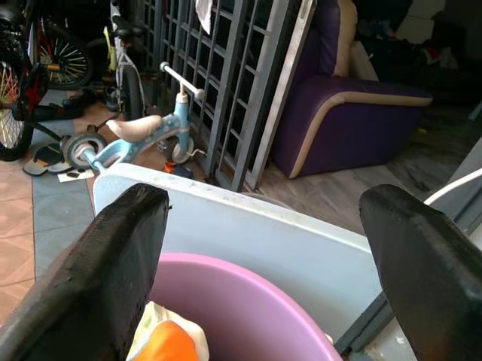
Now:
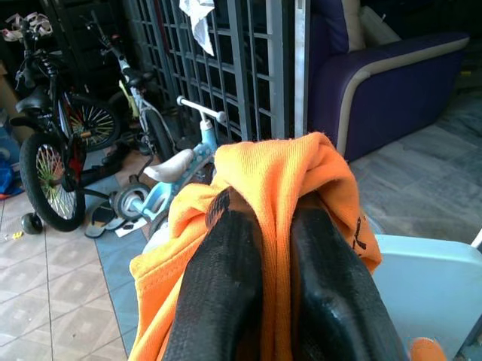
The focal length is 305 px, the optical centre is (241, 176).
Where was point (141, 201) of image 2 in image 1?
[95, 152]
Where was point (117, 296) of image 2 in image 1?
[41, 239]
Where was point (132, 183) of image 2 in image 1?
[89, 132]
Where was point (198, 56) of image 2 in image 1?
[193, 30]
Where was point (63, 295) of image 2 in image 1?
out of view
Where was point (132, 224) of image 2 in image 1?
[78, 173]
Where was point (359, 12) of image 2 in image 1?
[352, 43]
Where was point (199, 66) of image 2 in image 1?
[191, 40]
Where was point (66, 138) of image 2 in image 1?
[30, 64]
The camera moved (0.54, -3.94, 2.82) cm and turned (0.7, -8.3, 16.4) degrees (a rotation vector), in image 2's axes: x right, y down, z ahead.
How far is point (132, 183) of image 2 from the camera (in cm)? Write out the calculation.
Match in image 1: (89, 132)
Lens distortion: small
Corrected for the turn = (89, 132) rotated by (-0.7, 8.3, -16.4) degrees = (135, 174)
Shift in y = 174 − 183 = -9 px, too small to triangulate
Estimated depth ≈ 130.6 cm
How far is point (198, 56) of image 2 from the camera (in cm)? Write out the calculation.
Match in image 1: (193, 30)
Lens distortion: small
Corrected for the turn = (193, 30) rotated by (-0.7, 8.3, -16.4) degrees = (200, 50)
Shift in y = 50 − 56 = -6 px, too small to triangulate
Estimated depth ≈ 141.2 cm
